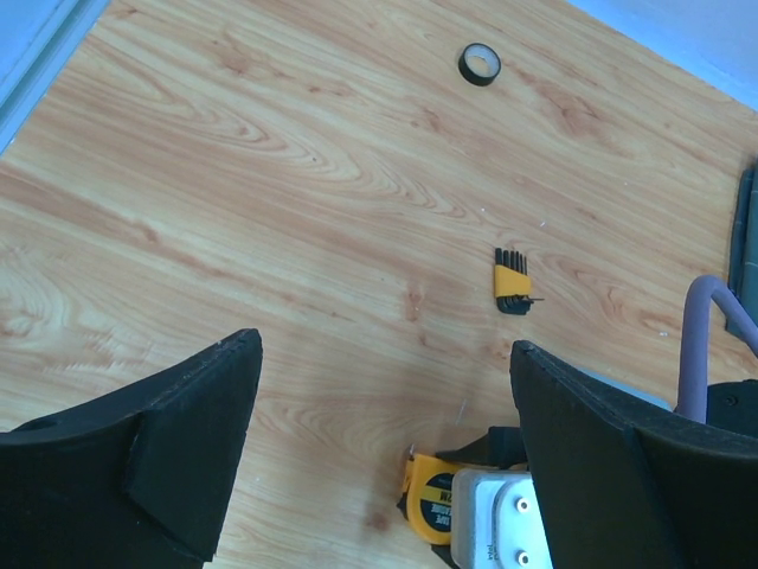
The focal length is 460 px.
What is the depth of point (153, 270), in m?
0.336
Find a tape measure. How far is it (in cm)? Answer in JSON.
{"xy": [424, 504], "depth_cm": 32.8}
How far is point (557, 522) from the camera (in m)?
0.107
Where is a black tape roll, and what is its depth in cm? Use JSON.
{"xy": [480, 77], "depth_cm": 45.9}
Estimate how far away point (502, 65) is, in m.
0.484
